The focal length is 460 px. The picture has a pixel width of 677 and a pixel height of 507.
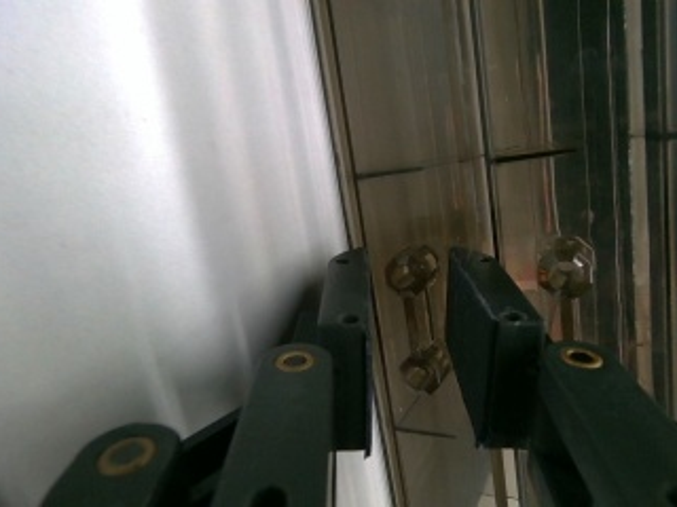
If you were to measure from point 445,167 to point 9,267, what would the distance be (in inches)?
3.28

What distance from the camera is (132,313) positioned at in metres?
0.070

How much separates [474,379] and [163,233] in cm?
5.7

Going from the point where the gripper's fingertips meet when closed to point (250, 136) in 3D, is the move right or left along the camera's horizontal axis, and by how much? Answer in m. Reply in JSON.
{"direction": "left", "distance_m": 0.034}

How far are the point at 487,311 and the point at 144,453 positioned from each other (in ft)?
0.170

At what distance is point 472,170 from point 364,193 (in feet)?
0.089

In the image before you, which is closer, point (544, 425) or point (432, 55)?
point (544, 425)

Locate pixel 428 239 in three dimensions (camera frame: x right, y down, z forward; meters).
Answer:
(0.019, -0.003, 0.095)

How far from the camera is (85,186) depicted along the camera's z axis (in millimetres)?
64

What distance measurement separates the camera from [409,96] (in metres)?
0.105

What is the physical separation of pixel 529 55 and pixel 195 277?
0.258 ft

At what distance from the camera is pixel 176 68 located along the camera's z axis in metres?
0.077

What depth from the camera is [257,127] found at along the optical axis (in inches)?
3.67

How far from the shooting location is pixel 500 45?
94 mm

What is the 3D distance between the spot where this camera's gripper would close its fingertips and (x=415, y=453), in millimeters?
48

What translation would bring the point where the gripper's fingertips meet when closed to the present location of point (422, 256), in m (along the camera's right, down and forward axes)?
(0.001, -0.006, -0.016)

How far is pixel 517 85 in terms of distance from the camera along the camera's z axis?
0.094 meters

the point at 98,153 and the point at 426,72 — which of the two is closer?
the point at 98,153

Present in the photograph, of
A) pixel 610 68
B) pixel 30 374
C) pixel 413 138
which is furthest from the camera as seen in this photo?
pixel 413 138

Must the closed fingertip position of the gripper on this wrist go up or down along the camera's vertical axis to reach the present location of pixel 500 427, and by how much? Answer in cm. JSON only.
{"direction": "down", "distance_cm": 2.2}

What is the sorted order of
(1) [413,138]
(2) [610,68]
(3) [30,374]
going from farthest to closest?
1. (1) [413,138]
2. (2) [610,68]
3. (3) [30,374]

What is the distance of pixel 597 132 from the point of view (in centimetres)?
8.9

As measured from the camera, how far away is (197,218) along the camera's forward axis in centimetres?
8.0

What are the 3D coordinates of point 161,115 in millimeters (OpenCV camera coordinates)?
(-28, -22, 75)

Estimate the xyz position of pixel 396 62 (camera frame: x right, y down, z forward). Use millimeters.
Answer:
(14, -44, 105)

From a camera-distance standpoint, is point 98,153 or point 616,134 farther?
point 616,134

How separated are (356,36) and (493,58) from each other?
32 millimetres
